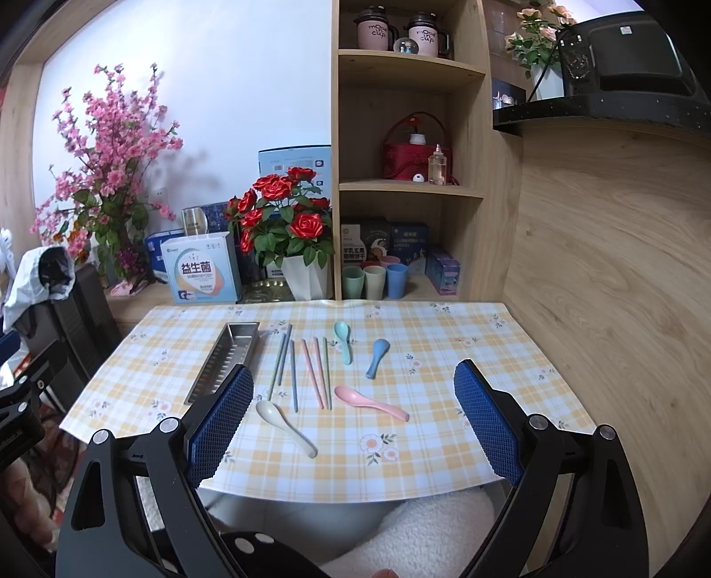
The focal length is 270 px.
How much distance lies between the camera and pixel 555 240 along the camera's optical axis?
21.32 inches

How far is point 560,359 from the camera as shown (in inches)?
20.69

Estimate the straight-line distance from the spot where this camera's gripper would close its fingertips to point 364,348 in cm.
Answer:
52.8

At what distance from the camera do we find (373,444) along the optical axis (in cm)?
41.3

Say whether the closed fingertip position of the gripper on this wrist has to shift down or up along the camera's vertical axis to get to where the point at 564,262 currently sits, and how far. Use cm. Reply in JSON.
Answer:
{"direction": "up", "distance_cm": 11.7}

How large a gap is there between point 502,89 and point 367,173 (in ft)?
2.241

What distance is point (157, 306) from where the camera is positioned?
0.890 metres

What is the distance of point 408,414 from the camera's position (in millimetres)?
462

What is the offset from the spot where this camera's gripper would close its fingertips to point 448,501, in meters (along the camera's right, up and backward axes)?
(0.142, -0.264, -0.171)

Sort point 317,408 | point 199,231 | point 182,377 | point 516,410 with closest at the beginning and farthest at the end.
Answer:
1. point 516,410
2. point 317,408
3. point 182,377
4. point 199,231

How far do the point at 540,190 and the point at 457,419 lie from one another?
2.004 ft

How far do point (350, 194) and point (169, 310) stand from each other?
794 mm

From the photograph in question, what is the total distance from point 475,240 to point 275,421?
72.5cm

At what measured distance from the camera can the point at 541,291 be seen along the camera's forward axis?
24.20 inches

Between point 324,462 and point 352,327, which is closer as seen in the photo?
point 324,462

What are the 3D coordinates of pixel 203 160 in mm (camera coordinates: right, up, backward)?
(-618, 567, -933)

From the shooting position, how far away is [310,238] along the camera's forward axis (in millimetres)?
661

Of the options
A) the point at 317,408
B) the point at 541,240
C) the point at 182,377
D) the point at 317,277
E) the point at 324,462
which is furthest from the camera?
the point at 317,277

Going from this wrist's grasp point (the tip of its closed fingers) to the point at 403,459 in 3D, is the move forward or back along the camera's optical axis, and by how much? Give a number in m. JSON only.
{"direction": "forward", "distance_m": 0.251}

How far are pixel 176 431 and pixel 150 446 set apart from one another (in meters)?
0.011

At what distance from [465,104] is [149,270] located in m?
1.453

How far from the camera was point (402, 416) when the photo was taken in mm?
458

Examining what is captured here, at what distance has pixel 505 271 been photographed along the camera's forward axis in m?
0.787

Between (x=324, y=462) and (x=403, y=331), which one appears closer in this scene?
(x=324, y=462)

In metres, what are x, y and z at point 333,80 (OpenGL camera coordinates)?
(-0.043, 0.539, -0.535)

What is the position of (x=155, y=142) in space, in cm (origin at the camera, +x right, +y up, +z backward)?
(-72.9, 57.3, -71.1)

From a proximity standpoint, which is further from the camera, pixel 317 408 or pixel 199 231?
pixel 199 231
